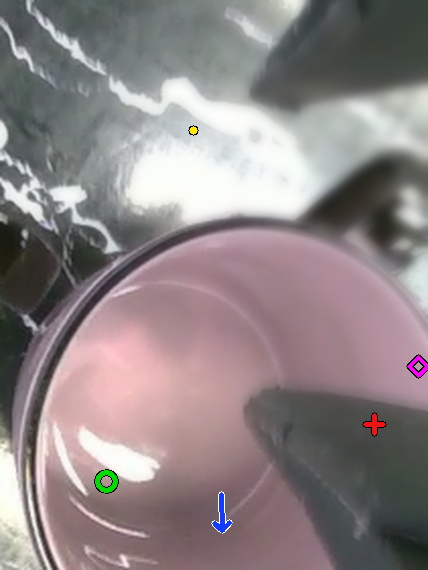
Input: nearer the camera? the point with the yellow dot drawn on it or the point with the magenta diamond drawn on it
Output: point with the magenta diamond drawn on it
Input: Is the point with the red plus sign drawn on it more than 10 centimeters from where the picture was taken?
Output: yes
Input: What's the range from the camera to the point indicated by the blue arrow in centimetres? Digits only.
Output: 20.7
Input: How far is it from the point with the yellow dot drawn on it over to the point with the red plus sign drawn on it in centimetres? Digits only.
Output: 13.8
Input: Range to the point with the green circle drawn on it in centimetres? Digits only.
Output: 21.9
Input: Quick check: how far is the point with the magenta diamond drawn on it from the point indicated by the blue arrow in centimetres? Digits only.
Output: 7.3
